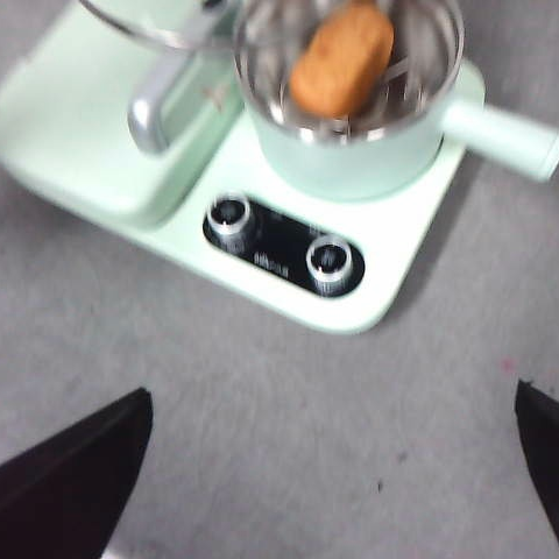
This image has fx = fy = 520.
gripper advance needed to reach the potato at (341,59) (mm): 277
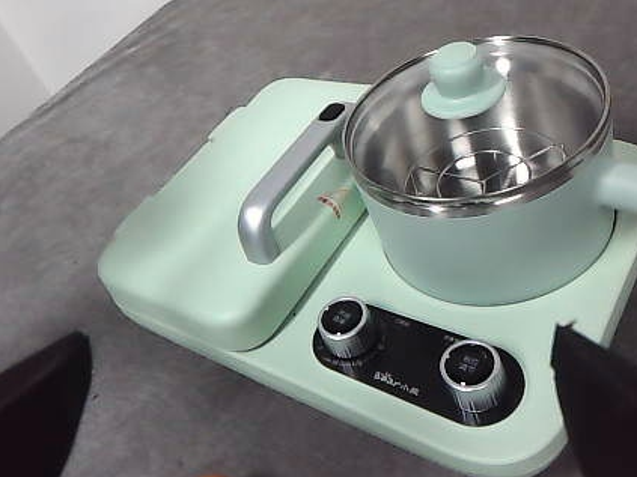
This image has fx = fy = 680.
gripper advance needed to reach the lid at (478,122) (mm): 280
